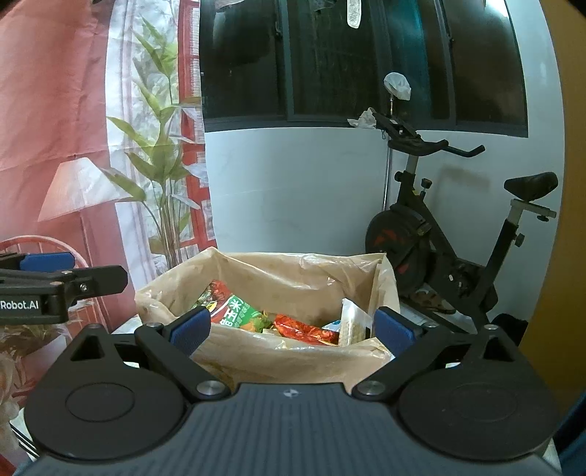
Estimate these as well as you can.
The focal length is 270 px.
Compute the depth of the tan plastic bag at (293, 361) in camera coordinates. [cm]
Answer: Approx. 22.5 cm.
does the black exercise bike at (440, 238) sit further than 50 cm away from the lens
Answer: Yes.
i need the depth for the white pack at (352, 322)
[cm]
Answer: Approx. 31.4 cm.
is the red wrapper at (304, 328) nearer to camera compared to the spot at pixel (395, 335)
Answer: No.
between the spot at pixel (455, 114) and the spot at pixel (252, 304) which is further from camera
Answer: The spot at pixel (455, 114).
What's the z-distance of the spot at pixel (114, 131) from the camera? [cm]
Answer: Approx. 53.9 cm.
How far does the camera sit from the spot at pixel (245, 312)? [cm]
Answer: Approx. 37.4 cm.
